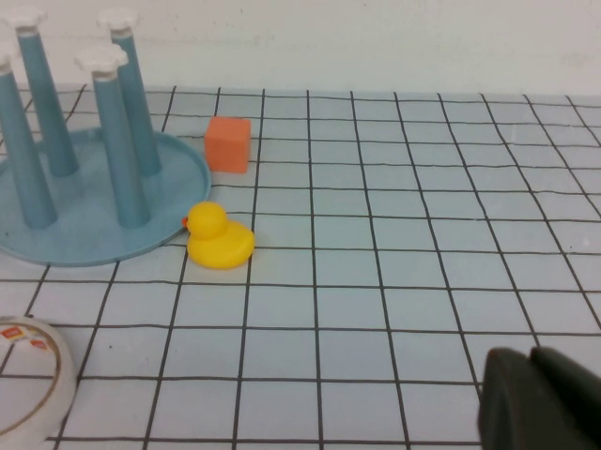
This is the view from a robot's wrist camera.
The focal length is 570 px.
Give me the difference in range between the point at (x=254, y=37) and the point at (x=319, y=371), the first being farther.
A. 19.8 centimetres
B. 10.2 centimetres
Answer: A.
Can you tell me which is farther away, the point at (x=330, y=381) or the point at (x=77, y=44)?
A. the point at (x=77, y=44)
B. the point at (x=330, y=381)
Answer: A.
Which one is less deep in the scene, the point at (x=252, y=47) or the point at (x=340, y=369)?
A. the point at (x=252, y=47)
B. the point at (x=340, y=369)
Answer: B.
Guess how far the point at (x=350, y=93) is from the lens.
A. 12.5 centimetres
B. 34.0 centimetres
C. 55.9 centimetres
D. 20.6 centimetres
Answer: C.
